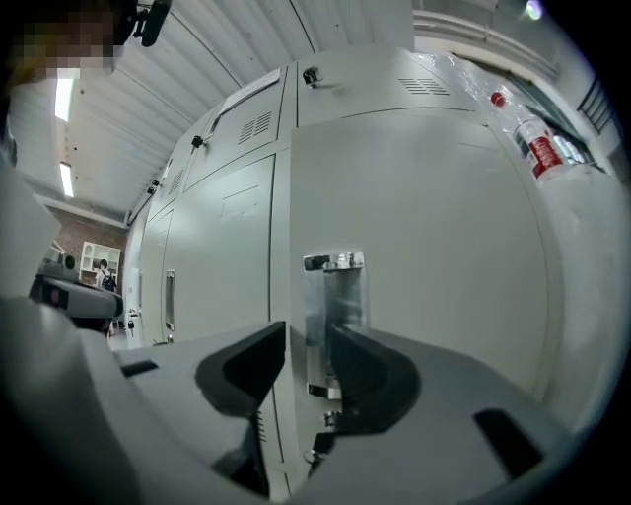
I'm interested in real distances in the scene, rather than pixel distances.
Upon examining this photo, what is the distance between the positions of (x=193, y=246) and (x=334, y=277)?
224 mm

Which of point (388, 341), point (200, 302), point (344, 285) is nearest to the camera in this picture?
point (388, 341)

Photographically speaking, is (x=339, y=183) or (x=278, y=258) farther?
(x=278, y=258)

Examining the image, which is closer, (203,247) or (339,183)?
(339,183)

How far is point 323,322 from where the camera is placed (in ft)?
0.33

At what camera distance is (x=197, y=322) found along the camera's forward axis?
17.1cm

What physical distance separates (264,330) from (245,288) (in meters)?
0.08

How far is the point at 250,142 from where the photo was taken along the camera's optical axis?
204mm

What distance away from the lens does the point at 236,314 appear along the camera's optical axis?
14.8 centimetres

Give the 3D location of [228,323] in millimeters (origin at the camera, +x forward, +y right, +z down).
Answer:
(150, -90, 81)

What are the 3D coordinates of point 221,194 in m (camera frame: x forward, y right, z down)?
(0.200, -0.131, -0.088)

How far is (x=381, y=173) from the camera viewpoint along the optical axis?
4.38 inches

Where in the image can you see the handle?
[315, 314]

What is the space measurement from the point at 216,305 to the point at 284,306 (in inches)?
3.84

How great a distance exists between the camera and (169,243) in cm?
25.0

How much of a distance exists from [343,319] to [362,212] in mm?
82

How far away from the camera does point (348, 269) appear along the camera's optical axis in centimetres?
10.5

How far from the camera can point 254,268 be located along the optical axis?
0.15 metres
